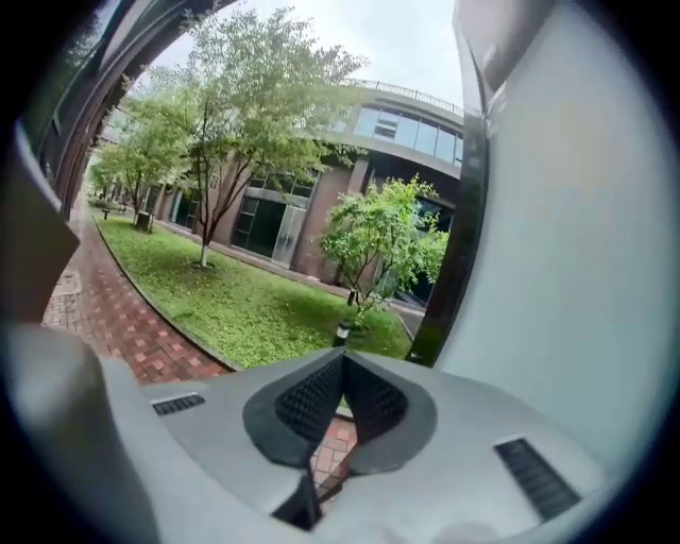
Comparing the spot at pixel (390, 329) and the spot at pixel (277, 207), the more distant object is the spot at pixel (277, 207).
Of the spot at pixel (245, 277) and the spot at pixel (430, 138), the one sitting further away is the spot at pixel (430, 138).
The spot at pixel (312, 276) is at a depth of 20.5 feet.
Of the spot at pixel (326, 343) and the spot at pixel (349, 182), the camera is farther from the spot at pixel (349, 182).
